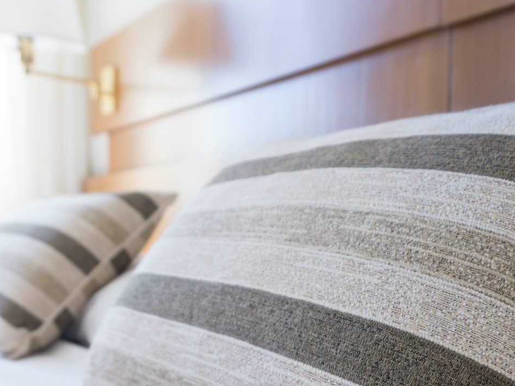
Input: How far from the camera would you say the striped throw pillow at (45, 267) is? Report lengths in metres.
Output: ~1.65 m
